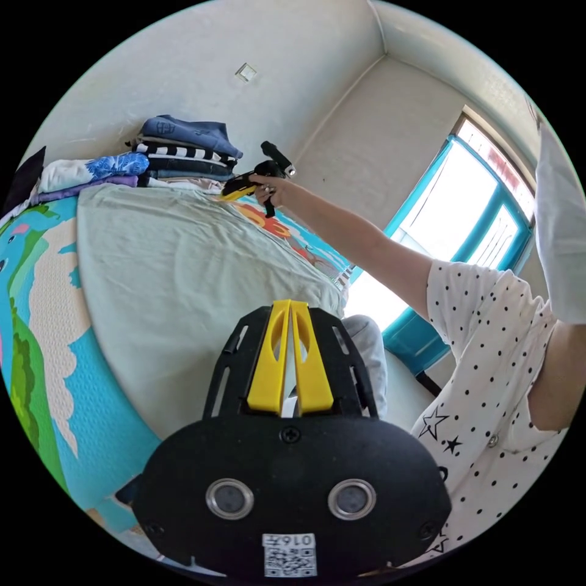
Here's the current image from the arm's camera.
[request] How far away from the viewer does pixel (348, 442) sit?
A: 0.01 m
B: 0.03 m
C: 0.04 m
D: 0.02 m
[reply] C
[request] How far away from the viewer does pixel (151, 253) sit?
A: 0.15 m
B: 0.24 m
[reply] B
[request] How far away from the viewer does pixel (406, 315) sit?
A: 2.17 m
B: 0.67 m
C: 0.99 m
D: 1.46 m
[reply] A
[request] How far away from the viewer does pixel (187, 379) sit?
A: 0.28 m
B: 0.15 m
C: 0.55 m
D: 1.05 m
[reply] B
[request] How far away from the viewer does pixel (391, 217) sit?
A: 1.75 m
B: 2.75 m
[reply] A
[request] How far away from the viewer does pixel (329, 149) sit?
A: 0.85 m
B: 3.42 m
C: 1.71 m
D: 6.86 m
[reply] C
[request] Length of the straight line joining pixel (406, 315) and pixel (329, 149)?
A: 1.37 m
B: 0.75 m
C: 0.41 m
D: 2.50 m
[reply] D
